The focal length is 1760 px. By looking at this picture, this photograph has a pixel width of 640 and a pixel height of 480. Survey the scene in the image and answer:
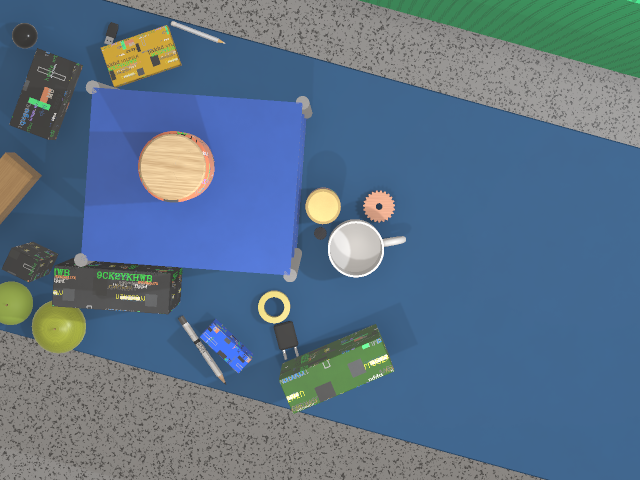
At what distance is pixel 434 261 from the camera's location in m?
2.78

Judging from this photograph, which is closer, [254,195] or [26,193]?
[254,195]

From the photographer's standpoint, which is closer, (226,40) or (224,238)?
(224,238)

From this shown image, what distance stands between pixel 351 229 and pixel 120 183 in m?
0.60

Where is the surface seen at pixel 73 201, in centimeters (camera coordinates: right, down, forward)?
(-38.9, -6.1, 278.1)

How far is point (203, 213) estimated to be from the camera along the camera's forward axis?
2.26m

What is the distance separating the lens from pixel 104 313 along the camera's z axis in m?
2.79

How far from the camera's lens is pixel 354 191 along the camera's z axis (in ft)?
9.12

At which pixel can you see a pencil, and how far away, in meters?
(201, 348), 2.781 meters

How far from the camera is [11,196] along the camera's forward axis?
2.70 metres

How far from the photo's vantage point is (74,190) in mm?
2780

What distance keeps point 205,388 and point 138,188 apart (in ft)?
4.83

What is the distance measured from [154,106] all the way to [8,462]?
5.352 feet

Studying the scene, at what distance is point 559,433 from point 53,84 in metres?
0.96

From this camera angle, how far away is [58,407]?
145.10 inches

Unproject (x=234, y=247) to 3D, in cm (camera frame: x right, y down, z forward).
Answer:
(-11.0, 1.0, 226.4)

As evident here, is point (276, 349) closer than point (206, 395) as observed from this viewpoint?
Yes

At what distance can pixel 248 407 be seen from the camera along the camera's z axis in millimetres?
3684
